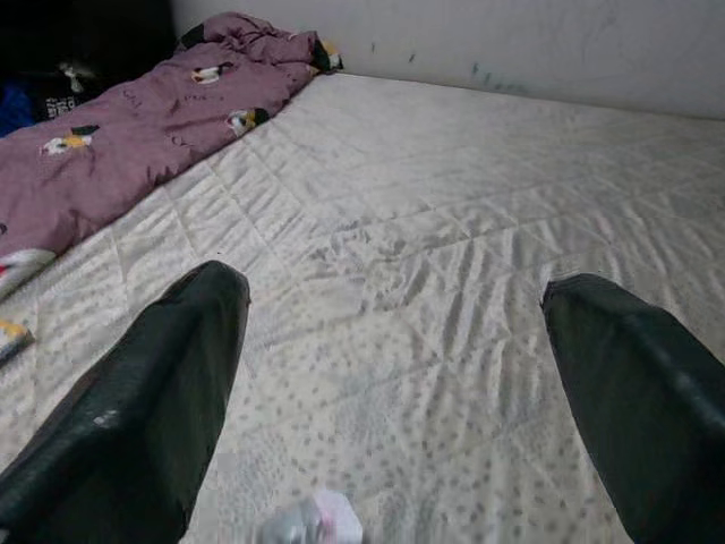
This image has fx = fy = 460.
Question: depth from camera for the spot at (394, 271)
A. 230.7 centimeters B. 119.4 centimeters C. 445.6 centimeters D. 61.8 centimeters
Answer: D

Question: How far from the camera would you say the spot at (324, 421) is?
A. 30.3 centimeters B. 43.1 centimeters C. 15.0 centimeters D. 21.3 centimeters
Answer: B

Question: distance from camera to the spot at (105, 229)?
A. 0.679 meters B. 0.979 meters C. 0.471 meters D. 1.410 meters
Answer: A

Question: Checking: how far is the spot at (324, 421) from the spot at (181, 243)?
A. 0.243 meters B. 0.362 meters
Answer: B

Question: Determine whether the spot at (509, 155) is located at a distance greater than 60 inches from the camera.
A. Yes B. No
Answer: B

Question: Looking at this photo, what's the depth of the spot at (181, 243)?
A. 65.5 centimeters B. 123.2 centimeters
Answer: A

